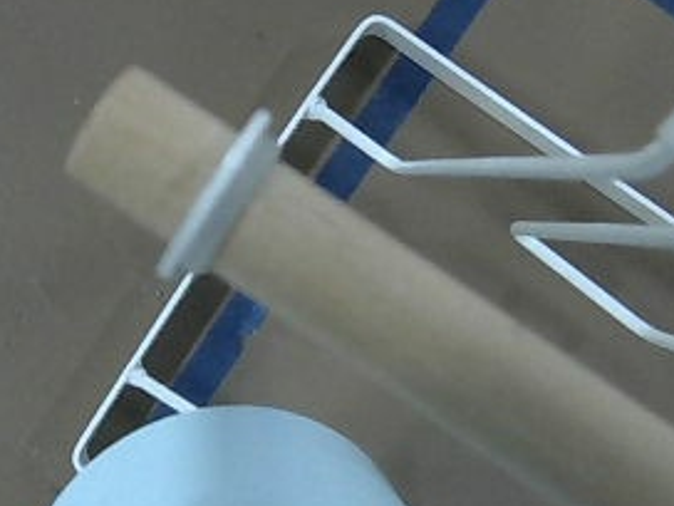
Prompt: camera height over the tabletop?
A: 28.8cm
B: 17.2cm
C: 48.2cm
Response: A

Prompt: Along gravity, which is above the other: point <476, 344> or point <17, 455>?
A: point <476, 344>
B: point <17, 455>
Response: A

